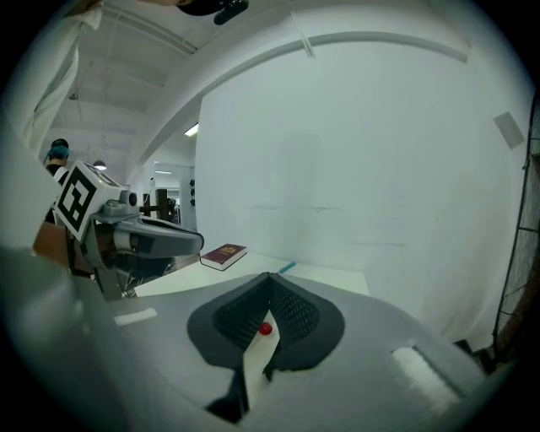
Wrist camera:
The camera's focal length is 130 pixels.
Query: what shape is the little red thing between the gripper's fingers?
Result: round
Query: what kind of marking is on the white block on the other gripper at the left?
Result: a black and white square tag pattern
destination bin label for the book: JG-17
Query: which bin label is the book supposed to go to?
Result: JG-17
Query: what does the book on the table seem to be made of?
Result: paper with a hard cover
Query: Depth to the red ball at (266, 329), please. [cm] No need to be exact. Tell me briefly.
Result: About 22 centimeters from the camera.
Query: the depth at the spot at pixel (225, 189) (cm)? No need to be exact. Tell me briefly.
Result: Around 80 centimeters.
